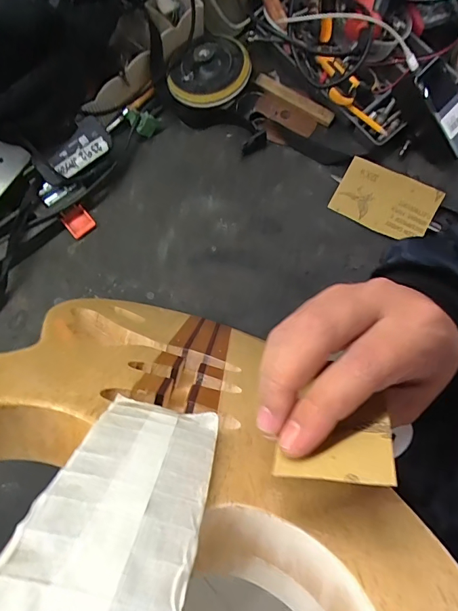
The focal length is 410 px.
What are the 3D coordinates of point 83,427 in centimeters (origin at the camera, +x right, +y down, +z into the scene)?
(-7.7, 6.5, 21.6)

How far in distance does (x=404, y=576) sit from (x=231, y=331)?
37.2cm

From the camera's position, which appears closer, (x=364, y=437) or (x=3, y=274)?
(x=364, y=437)

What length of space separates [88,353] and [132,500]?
7.30 inches

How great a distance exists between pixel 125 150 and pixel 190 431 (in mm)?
506

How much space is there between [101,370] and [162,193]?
0.370m

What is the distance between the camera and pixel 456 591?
15.5cm

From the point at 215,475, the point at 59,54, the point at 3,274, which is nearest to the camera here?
the point at 215,475

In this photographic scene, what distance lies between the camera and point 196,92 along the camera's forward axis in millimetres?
563

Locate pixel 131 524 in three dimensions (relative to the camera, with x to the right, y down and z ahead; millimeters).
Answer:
(-32, 73, 135)

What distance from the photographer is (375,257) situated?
22.14 inches

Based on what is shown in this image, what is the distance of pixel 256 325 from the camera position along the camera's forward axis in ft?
1.785

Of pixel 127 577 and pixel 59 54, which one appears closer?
pixel 127 577

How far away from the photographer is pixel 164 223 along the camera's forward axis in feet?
1.914

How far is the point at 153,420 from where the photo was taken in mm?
209

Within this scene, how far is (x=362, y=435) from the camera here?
168 millimetres

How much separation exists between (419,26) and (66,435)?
691mm

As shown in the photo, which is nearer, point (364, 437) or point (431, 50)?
point (364, 437)

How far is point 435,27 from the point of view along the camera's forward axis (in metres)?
0.587

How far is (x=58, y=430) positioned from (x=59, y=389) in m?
0.027

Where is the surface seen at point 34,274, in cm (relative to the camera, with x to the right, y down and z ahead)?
(-27.4, -4.4, 57.4)

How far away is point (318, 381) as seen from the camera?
0.168 meters

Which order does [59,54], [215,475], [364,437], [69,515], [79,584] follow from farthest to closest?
[59,54] → [215,475] → [364,437] → [69,515] → [79,584]
